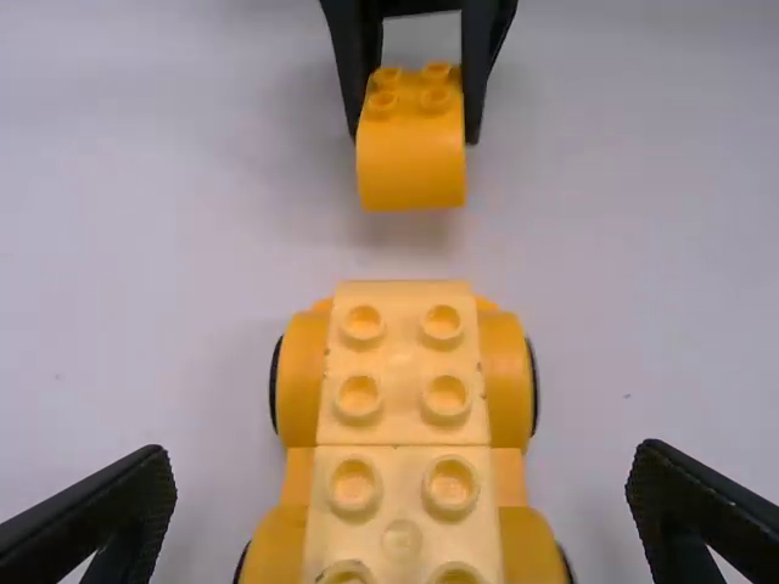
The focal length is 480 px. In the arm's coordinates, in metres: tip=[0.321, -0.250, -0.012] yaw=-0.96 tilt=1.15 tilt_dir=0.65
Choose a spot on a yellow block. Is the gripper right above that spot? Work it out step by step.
Yellow block: at (409, 130)
Where the gripper would land: (402, 469)
Gap right in the picture ~ 0.004 m
Gap up in the picture ~ 0.090 m
Picture right, in the arm's axes = (cos(yaw), sin(yaw)) = (cos(-0.96), sin(-0.96)) = (0.574, -0.819)
Picture up, in the arm's axes = (-sin(yaw), cos(yaw)) = (0.819, 0.574)
Move = gap right * picture right + gap up * picture up = 0.004 * (0.574, -0.819) + 0.090 * (0.819, 0.574) = (0.076, 0.048) m
New position = tip + move = (0.321, -0.250) + (0.076, 0.048) = (0.397, -0.202) m
Distance to move = sqrt(0.076**2 + 0.048**2) = 0.090 m
Lined up (within 0.02 m)? 0.090 >= 0.02, so no
